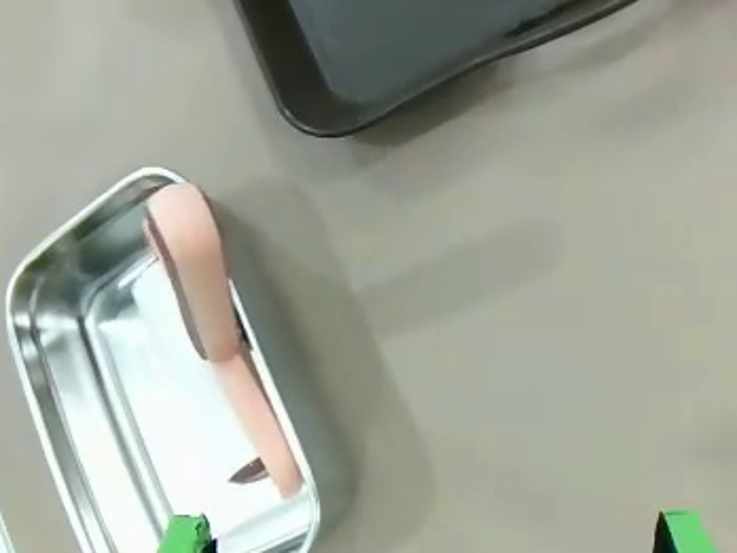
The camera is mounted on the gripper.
- how far point 721,429 from point 581,106
[mm] No need to be exact. Just the number.
= 149
- Where along the depth axis is point 670,212, counting from the camera in mm? No need to be exact. Just the number.
= 300
- Work out how far point 28,240 is from the camera's viewpoint. [mm] No need to be exact. Just the number.
= 436
- what depth is point 26,456 at
[mm] No need to be exact. Just the number.
= 420
